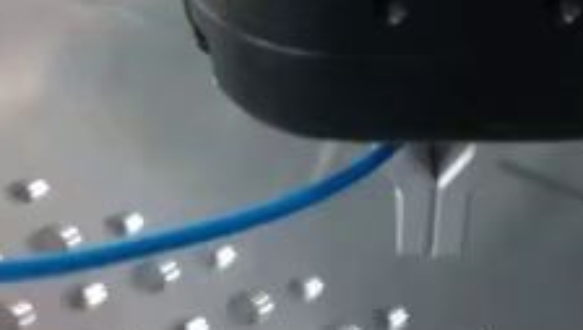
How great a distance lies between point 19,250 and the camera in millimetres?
155

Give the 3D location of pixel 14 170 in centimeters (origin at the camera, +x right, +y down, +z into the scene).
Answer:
(-5.6, 0.1, 16.9)

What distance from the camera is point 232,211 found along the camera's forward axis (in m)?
0.179

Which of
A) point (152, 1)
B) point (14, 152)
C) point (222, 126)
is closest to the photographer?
point (14, 152)

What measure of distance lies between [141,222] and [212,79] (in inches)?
2.14

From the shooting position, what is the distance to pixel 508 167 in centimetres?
22.2

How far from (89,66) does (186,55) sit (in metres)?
0.026

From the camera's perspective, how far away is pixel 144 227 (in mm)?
168

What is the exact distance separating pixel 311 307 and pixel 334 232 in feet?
0.077

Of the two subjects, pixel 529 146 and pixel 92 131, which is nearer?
pixel 92 131

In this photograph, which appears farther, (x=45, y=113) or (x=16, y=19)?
(x=16, y=19)

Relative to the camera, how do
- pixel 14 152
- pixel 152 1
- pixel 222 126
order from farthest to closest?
pixel 152 1
pixel 222 126
pixel 14 152

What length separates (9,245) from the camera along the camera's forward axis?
15.6 cm

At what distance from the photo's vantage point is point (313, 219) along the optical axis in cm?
18.4

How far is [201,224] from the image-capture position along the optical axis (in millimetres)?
171

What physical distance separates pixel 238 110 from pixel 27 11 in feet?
0.188

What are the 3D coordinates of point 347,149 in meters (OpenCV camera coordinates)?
(0.015, -0.004, 0.206)

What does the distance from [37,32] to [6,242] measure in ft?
0.218

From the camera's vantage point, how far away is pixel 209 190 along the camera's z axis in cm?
18.1

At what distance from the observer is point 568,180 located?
22.6 cm

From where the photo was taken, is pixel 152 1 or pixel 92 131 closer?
pixel 92 131

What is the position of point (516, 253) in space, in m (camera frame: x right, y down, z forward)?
(0.057, 0.023, 0.197)
